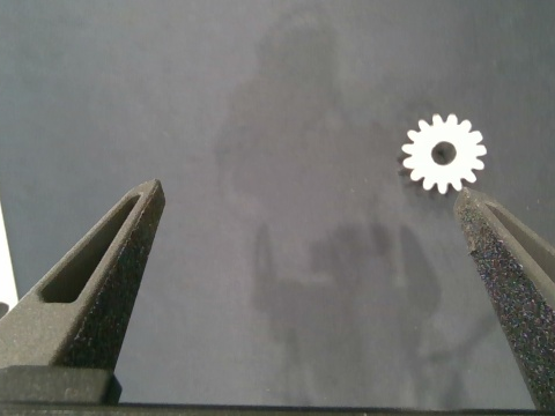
Q1. Which one is closer up, the larger gear seen at 443,153 or the spot at 235,250?
A1. the larger gear seen at 443,153

Q2. Which one is closer up, the spot at 544,186 or the spot at 59,272?
A2. the spot at 59,272

Q3. Range to the spot at 422,27 in mm?
A3. 273 mm

Q4. Distance of the spot at 301,192 from the lens in mm?
A4. 285 mm

Q5. How far into the scene is the spot at 248,301, counting from the camera in mm?
A5. 291 mm

Q6. Can you estimate how far the spot at 235,250 is from the larger gear seen at 443,153 in mm?
A6. 166 mm

